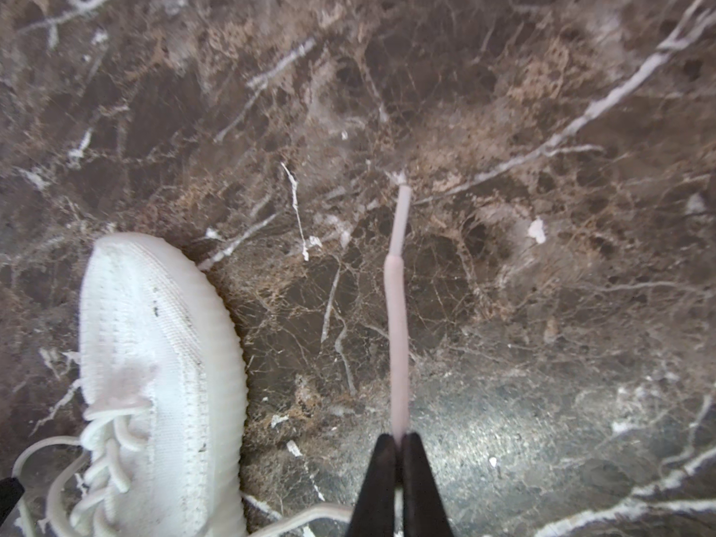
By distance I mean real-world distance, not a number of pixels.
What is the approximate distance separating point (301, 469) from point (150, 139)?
8.74 inches

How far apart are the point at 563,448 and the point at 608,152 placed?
0.141 m

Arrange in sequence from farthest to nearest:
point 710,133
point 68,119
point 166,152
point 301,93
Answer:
point 68,119, point 166,152, point 301,93, point 710,133

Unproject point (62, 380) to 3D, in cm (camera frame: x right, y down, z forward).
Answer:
(-22.2, 8.0, 28.1)

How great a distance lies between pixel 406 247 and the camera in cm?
17.8

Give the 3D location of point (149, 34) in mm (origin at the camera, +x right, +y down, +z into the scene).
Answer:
(-129, -138, 224)

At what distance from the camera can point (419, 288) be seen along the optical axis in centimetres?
17.8

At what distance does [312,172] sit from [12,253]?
0.842ft

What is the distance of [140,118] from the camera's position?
0.233m

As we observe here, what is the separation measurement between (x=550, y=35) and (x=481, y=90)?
38 mm

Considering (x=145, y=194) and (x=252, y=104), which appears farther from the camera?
(x=145, y=194)

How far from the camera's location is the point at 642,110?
0.441 feet

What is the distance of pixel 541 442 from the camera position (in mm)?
163

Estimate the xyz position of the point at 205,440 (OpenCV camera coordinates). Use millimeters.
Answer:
(-84, 91, 199)

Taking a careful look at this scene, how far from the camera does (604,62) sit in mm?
138

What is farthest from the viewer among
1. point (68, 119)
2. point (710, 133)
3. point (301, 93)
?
point (68, 119)

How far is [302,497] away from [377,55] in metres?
0.252

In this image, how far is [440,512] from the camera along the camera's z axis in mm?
65

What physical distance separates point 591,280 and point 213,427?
21.9 cm

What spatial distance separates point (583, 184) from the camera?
14.5cm

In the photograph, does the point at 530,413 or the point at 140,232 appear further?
the point at 140,232

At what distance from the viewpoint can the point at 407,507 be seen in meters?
0.067
